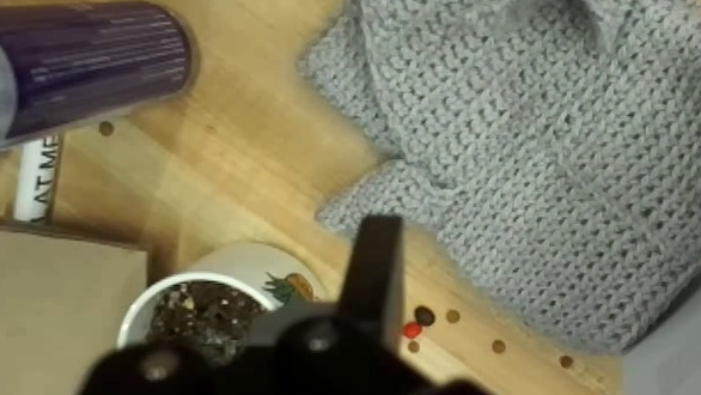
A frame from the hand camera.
The scene depth at the spot at x=212, y=30 is 41.0 cm.
In this photo, of the spot at x=648, y=151 and the spot at x=5, y=328, the more distant one is the spot at x=5, y=328.
Of the spot at x=35, y=384 and the spot at x=698, y=137, the one nearer the lens is the spot at x=698, y=137.
